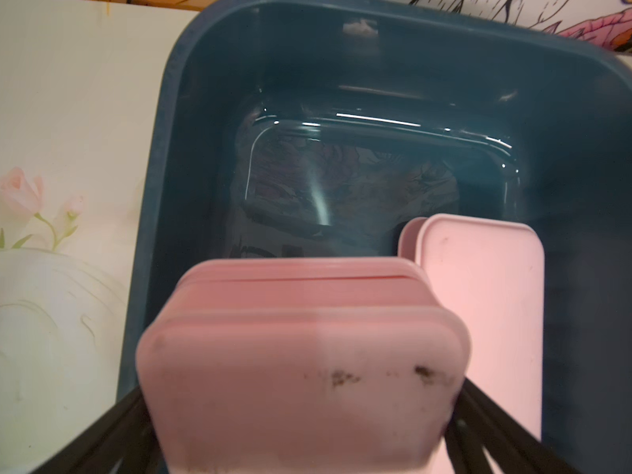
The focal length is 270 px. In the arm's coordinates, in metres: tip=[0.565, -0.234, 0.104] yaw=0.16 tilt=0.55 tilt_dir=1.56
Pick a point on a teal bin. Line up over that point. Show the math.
Teal bin: at (344, 117)
Spot straight below the gripper: (295, 318)
Error right in the image: about 0.034 m
Error up in the image: about 0.131 m
Image right, in the arm's axes = (cos(yaw), sin(yaw)) = (cos(0.16), sin(0.16)) = (0.987, 0.159)
Image up, in the arm's axes = (-sin(yaw), cos(yaw)) = (-0.159, 0.987)
Move = error right * image right + error up * image up = 0.034 * (0.987, 0.159) + 0.131 * (-0.159, 0.987) = (0.013, 0.135) m
Goal = tip + move = (0.565, -0.234) + (0.013, 0.135) = (0.578, -0.099) m
Distance to move = sqrt(0.013^2 + 0.135^2) = 0.136 m
Lined up to begin with (within 0.02 m)? 0.136 >= 0.02, so no
